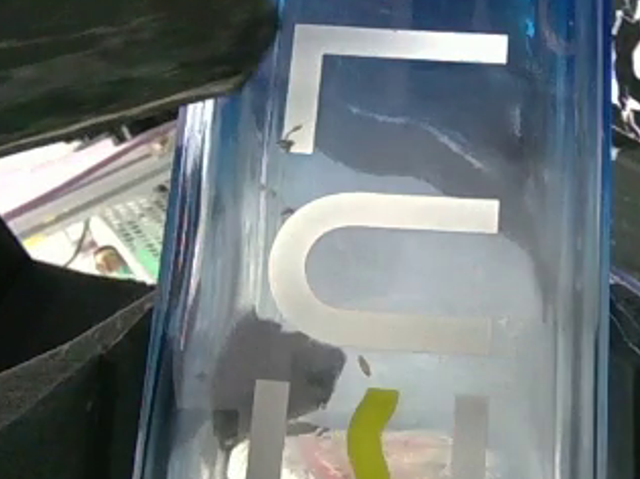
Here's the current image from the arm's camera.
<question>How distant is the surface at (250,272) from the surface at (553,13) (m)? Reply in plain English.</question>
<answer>My estimate is 0.052 metres.</answer>
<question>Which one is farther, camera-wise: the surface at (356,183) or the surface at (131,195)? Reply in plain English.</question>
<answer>The surface at (131,195) is more distant.</answer>
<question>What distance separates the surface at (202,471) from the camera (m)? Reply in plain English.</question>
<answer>About 0.108 metres from the camera.</answer>
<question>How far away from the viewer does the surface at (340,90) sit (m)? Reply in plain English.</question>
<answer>About 0.115 metres.</answer>
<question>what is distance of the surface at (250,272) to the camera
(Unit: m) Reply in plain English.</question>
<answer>0.113 metres or so.</answer>
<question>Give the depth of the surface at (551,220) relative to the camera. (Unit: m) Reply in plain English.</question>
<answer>About 0.106 metres.</answer>
